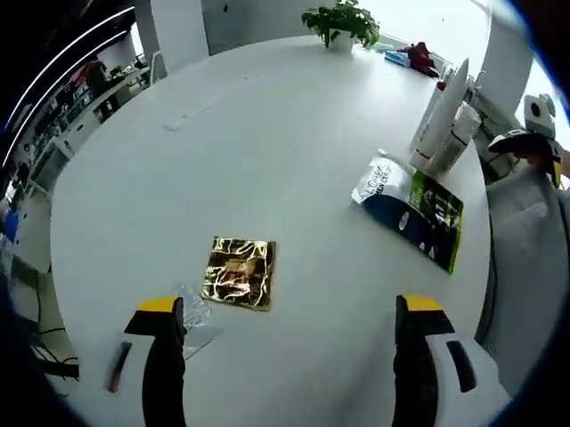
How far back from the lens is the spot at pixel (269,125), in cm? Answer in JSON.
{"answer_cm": 27.1}

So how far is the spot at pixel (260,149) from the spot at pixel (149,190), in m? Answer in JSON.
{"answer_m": 0.172}

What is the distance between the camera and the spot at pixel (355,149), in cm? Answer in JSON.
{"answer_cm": 24.2}

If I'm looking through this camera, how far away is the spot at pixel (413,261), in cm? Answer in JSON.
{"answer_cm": 16.2}

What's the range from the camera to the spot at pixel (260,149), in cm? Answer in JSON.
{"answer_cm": 24.2}

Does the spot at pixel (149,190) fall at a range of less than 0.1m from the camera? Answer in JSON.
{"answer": false}

